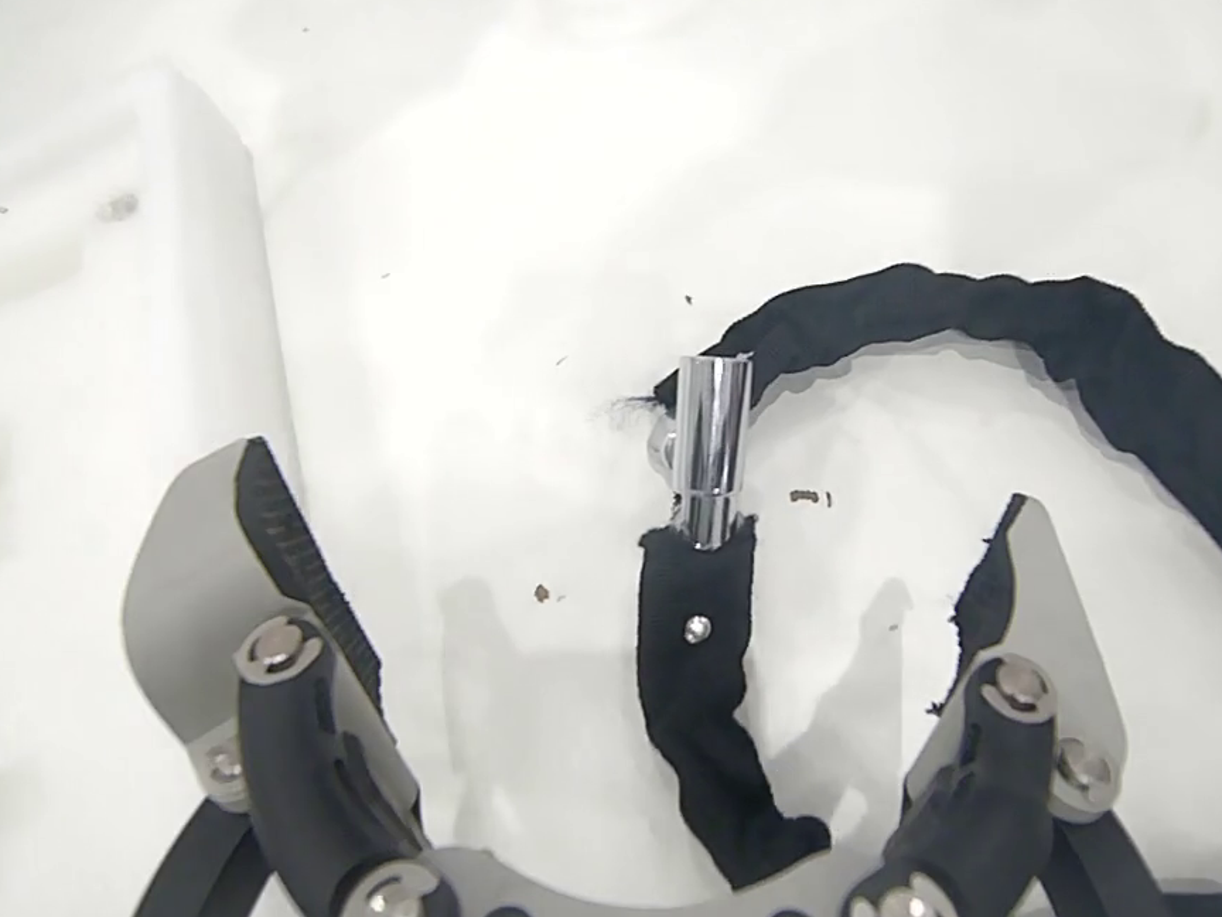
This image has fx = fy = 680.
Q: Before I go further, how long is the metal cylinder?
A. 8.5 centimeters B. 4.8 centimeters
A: B
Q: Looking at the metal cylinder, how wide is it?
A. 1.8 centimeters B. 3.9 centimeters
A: A
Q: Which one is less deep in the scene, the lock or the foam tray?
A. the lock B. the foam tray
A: A
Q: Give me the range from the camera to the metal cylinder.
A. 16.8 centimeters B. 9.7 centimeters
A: A
